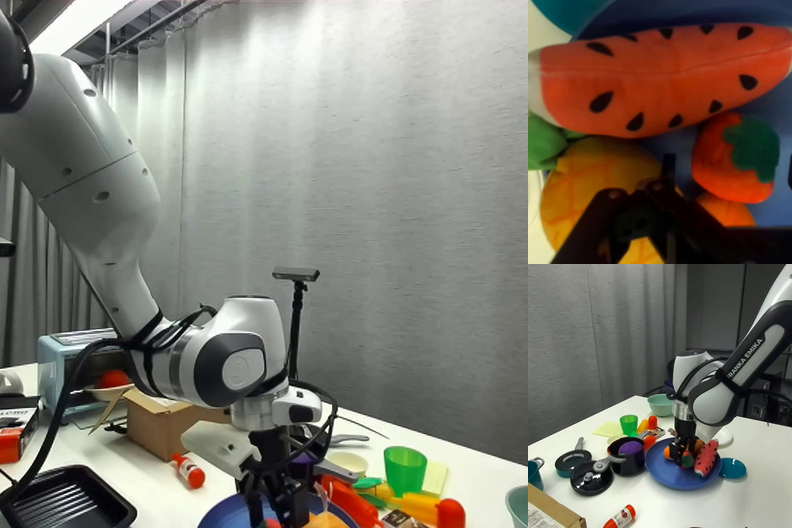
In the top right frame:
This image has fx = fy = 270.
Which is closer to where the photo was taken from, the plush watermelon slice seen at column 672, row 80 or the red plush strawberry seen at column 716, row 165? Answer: The plush watermelon slice
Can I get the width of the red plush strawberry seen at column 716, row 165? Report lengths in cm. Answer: 5.3 cm
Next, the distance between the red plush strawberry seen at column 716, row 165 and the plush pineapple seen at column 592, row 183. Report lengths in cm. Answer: 7.2 cm
